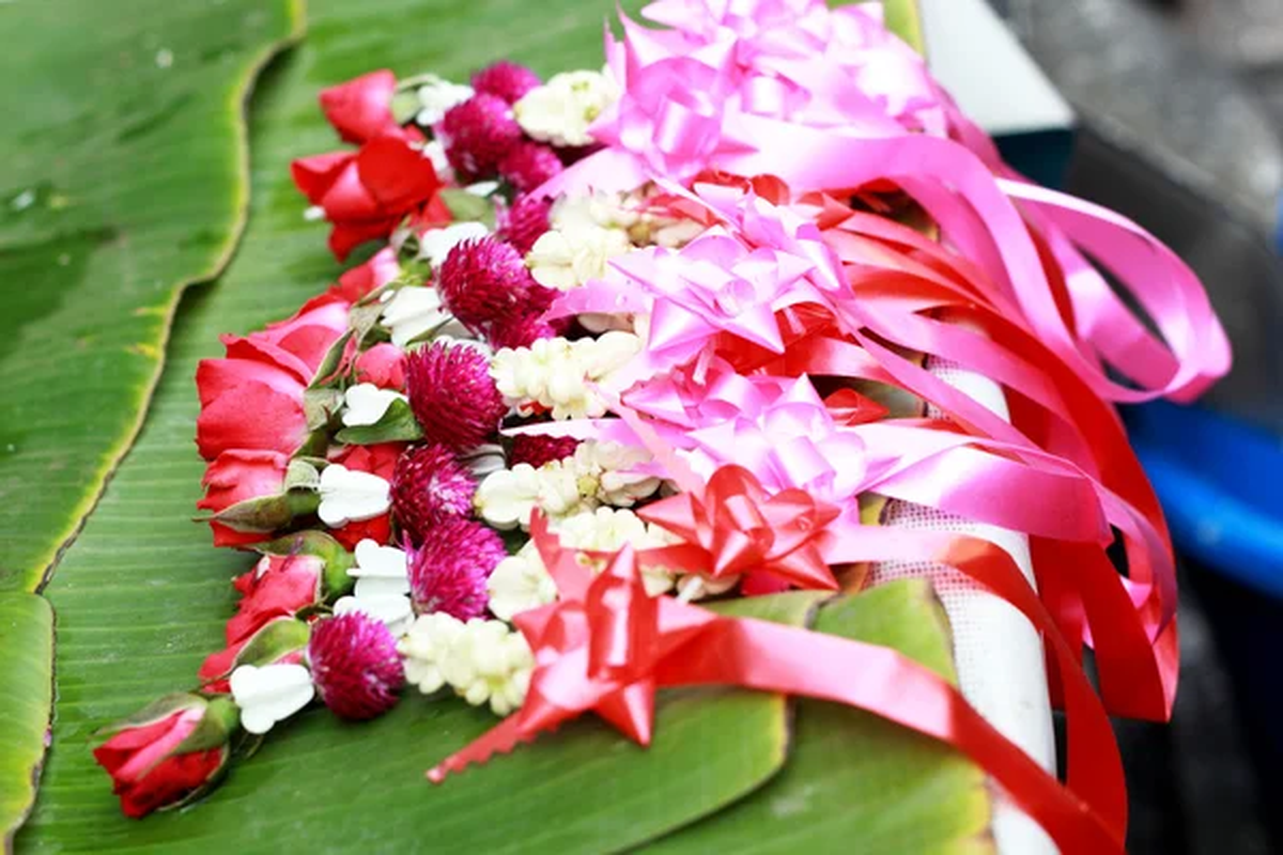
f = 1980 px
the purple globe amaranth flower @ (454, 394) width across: 20 millimeters
